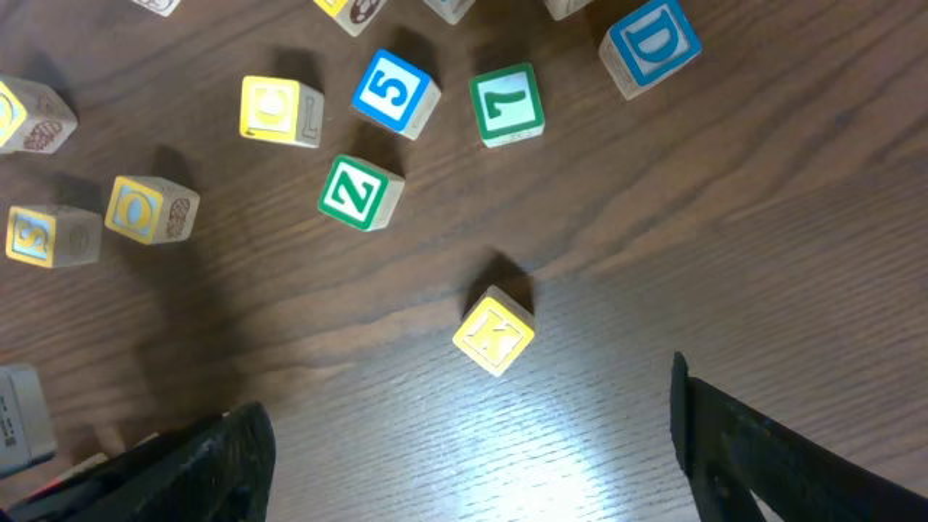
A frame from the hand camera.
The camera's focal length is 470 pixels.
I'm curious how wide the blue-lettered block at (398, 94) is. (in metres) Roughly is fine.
0.04m
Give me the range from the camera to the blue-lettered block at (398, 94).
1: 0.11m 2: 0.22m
2: 0.22m
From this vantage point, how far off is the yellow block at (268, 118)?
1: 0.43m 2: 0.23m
2: 0.23m
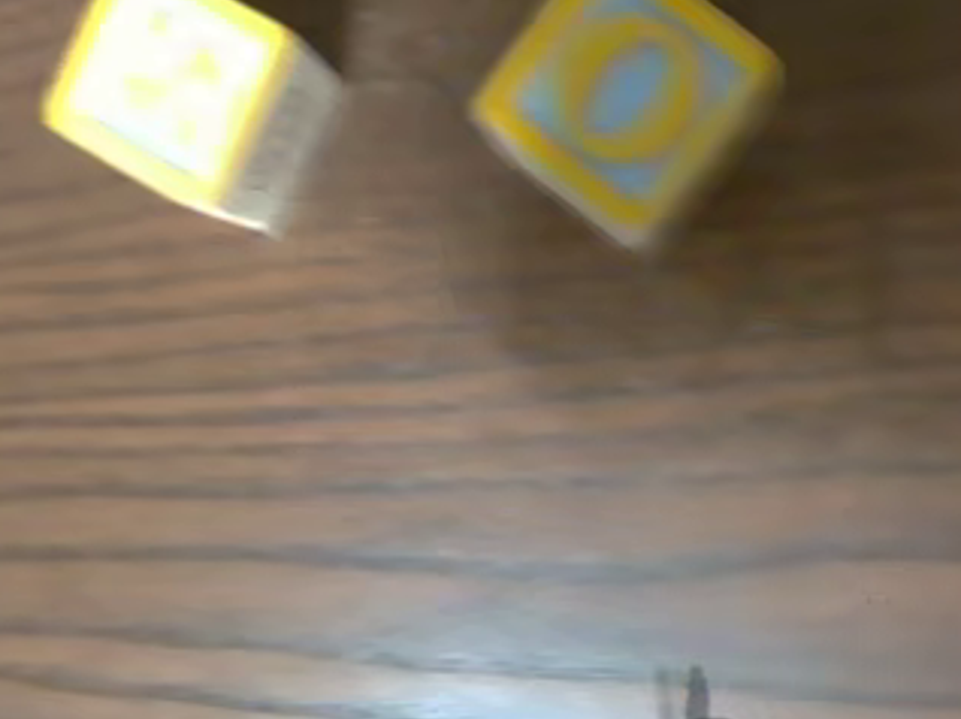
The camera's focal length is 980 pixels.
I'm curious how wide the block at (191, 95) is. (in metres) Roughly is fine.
0.04m
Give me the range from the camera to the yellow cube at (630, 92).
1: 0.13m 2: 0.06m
1: 0.13m
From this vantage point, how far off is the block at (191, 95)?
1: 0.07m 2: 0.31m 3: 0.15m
3: 0.15m
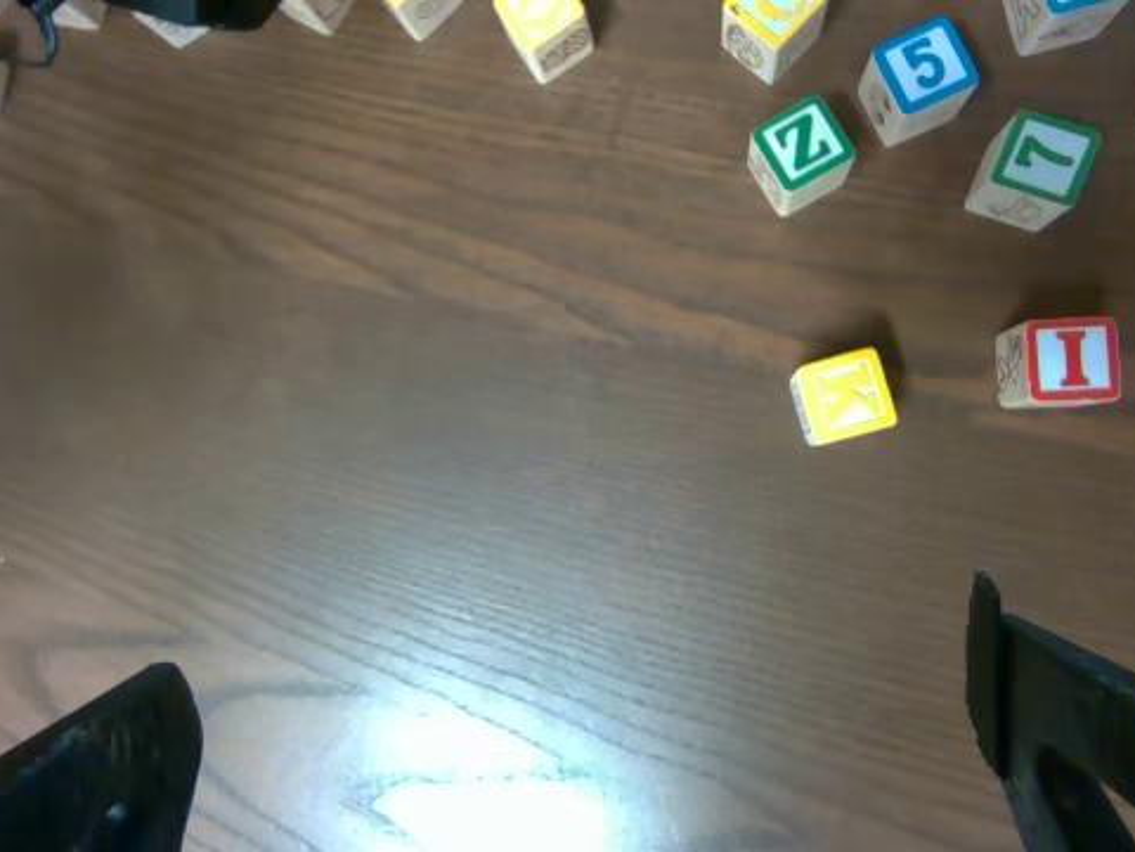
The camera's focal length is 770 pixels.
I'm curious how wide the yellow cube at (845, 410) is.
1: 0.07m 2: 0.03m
2: 0.03m
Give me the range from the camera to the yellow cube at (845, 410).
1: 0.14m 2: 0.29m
2: 0.29m
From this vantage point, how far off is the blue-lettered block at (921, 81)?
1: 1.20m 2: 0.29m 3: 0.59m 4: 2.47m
2: 0.29m
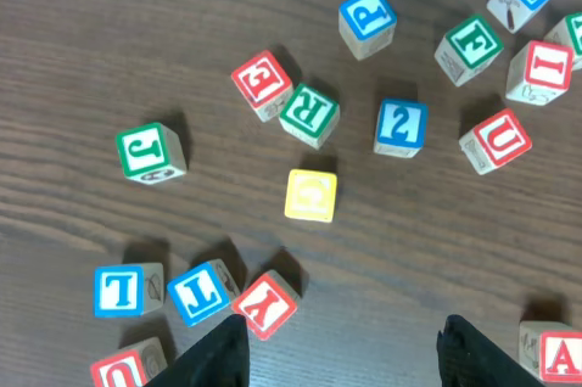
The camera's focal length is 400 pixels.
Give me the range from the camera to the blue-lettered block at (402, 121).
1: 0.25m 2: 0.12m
1: 0.25m
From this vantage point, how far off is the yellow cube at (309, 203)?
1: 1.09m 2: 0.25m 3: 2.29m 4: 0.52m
2: 0.25m
